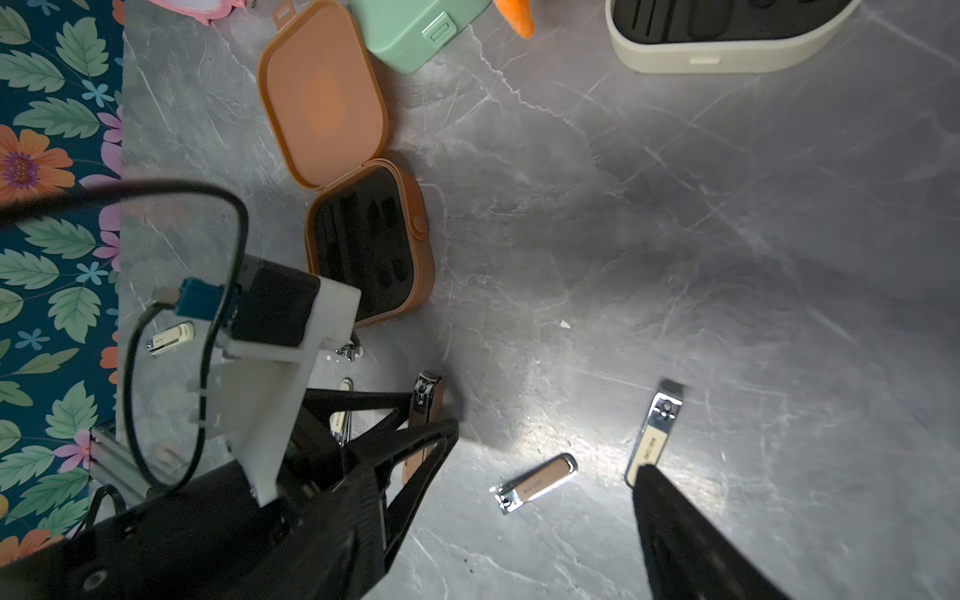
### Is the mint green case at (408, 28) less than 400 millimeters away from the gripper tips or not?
Yes

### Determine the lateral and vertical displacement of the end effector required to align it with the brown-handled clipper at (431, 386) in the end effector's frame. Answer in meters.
Left by 0.040 meters, then down by 0.070 meters

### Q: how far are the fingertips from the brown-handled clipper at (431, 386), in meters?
Approx. 0.145 meters

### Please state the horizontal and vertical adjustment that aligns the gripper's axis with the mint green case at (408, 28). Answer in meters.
Left by 0.054 meters, then up by 0.136 meters

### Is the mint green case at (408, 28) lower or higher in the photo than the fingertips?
Higher

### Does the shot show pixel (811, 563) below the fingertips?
Yes

